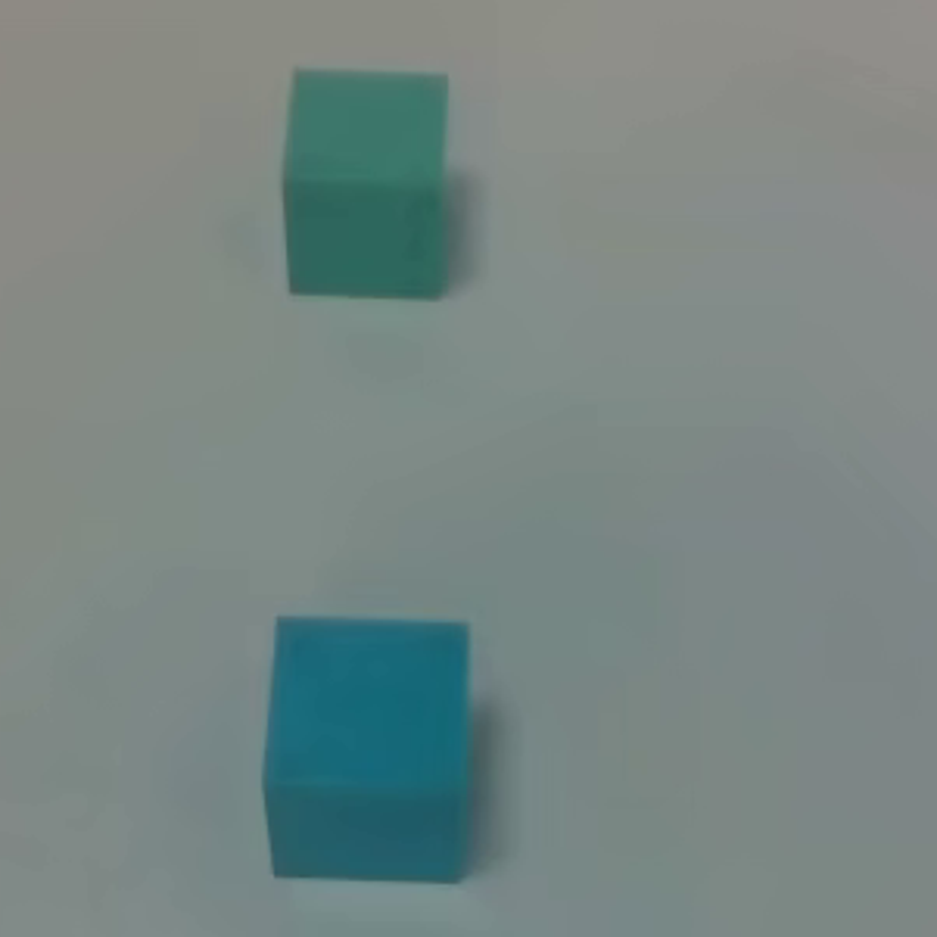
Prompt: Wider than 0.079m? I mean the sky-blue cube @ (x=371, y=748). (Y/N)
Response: N

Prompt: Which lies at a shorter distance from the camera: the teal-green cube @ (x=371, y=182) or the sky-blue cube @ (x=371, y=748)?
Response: sky-blue cube

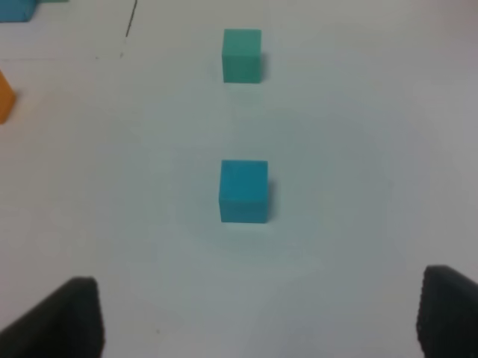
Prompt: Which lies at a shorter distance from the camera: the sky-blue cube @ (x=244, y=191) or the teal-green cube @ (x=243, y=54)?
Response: sky-blue cube

